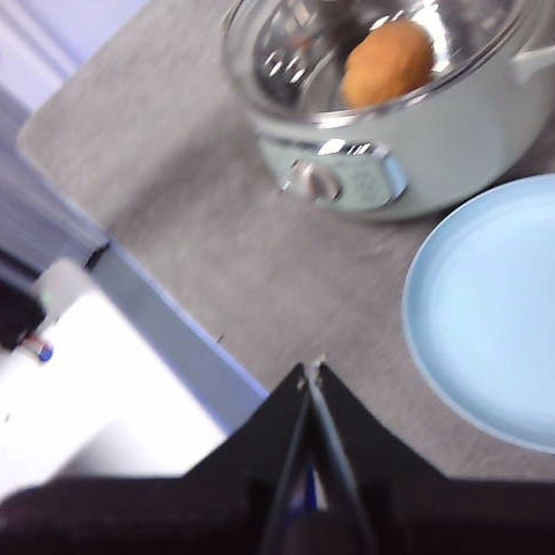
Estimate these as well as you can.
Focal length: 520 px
For the plate @ (537,305) to be kept by the crop, which half of the frame should be trimmed off, right or left?
Left

To grab the plate @ (537,305), should the gripper move toward the right or left side of the image?
Right

